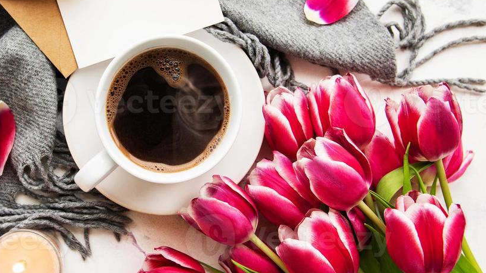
Teleop here, how wide is the white saucer at (153, 191) so I can set the jaws, in meters? Digits only.

0.142

Depth estimate for the white coffee cup at (123, 160), please. Use meters. Digits only.

0.589

How broad is the white coffee cup at (123, 160), in meters? Digits only.

0.100

Quick check: the black coffee at (168, 109) wider than 0.12 m?

No

